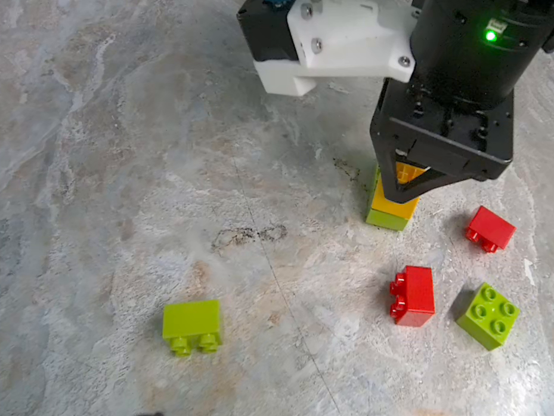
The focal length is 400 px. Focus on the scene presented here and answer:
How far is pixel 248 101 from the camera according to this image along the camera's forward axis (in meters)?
0.382

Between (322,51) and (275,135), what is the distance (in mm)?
149

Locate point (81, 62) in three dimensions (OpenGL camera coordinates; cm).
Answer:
(-16.6, 12.1, -39.8)

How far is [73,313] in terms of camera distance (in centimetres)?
29.2

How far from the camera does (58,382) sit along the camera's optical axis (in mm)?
273

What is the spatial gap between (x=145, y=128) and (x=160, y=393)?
0.648ft

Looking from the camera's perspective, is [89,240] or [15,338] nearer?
[15,338]

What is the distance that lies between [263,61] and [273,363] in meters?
0.179

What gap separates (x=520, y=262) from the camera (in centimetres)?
30.6

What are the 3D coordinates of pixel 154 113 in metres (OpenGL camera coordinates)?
(-0.100, 0.076, -0.373)

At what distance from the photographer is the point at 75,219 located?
0.324 metres

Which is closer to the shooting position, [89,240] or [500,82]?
[500,82]

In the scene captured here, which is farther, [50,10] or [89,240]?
[50,10]

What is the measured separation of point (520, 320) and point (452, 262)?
6.7 centimetres

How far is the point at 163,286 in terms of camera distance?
0.300 m

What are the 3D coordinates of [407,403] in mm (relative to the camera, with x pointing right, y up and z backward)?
(88, -123, -260)

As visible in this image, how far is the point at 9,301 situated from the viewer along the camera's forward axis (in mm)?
296

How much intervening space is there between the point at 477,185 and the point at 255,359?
0.235 metres

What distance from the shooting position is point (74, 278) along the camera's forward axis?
30.4 cm

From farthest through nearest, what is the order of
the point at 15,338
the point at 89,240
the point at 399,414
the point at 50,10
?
1. the point at 50,10
2. the point at 89,240
3. the point at 15,338
4. the point at 399,414

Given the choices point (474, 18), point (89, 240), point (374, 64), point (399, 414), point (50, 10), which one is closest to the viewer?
point (474, 18)

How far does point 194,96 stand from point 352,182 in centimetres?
16.1

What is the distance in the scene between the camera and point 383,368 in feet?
0.887
